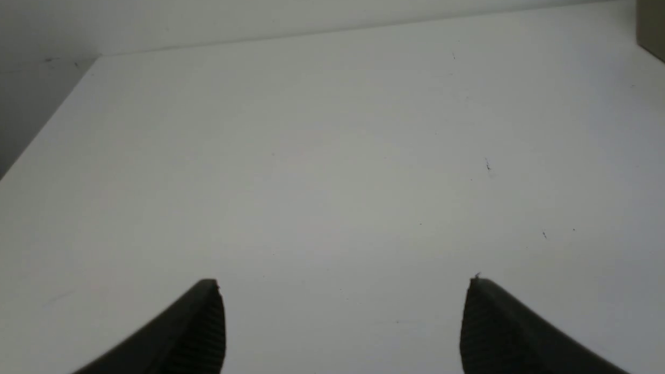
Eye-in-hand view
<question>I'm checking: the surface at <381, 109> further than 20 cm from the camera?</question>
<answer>yes</answer>
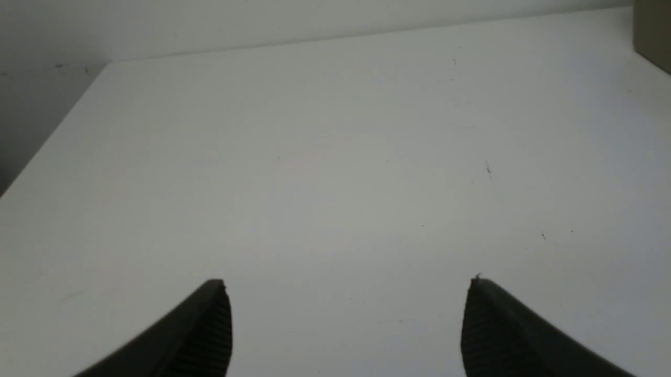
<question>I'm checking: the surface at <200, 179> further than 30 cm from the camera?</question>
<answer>yes</answer>
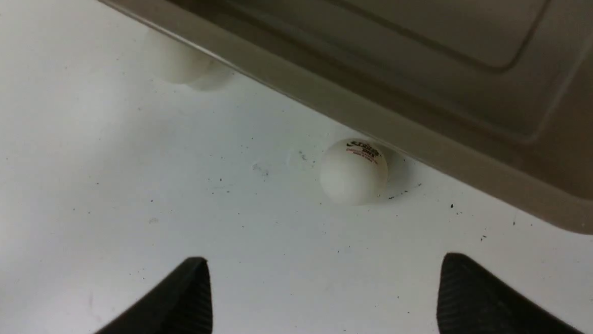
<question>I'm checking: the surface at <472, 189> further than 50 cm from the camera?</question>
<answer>no</answer>
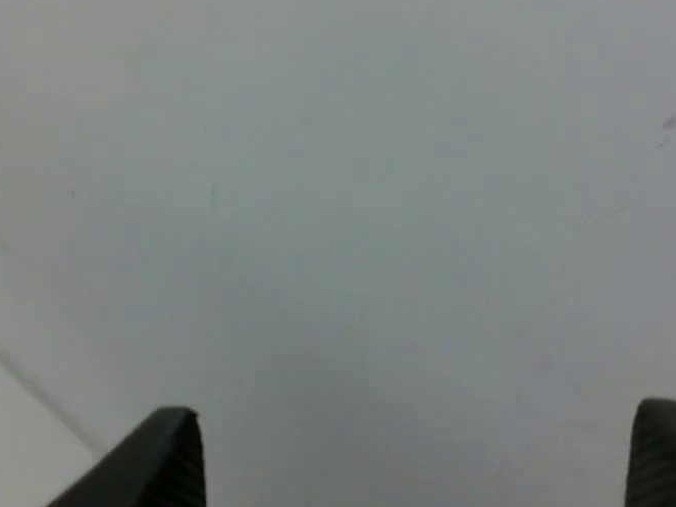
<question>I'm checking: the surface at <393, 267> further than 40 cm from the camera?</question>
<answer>yes</answer>
